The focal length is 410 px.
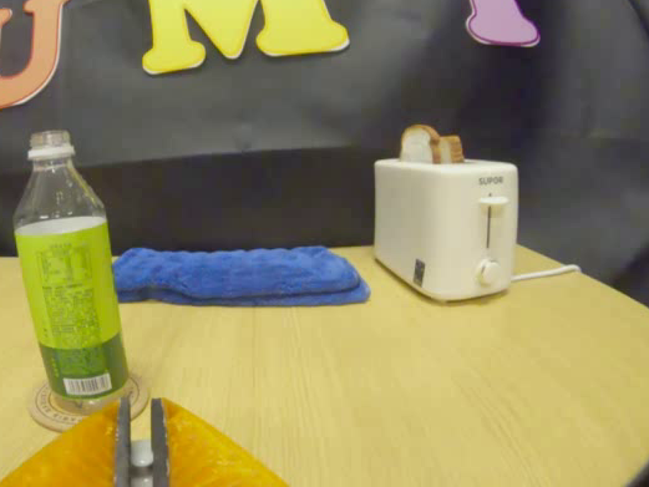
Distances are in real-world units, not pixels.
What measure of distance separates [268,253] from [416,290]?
0.737ft

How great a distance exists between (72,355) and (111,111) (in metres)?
0.558

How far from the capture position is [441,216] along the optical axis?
43.1 cm

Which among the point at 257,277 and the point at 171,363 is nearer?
the point at 171,363

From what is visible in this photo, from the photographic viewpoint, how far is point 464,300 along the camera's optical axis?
459 mm

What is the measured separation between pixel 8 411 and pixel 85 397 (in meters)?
0.067

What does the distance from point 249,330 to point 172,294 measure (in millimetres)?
134

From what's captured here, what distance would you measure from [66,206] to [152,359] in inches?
7.33

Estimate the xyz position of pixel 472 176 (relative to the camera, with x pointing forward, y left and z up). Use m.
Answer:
(0.408, -0.168, 0.074)

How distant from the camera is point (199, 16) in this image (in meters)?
0.568

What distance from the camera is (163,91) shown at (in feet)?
1.934

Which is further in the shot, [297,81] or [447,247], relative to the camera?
[297,81]

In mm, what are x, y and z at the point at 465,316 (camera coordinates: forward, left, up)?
(415, -162, -87)

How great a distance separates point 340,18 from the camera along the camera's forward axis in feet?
1.866

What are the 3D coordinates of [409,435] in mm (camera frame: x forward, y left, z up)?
(235, -71, -137)

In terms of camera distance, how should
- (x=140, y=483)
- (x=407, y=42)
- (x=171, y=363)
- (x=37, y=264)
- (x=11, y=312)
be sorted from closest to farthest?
1. (x=140, y=483)
2. (x=37, y=264)
3. (x=171, y=363)
4. (x=11, y=312)
5. (x=407, y=42)

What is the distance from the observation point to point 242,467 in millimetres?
97

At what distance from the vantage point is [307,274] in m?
0.496

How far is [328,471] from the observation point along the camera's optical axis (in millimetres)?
201

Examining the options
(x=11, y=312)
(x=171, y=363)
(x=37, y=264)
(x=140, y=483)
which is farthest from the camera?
(x=11, y=312)

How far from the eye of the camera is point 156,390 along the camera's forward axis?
268mm

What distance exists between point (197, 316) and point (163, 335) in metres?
0.057

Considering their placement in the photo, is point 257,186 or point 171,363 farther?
point 257,186
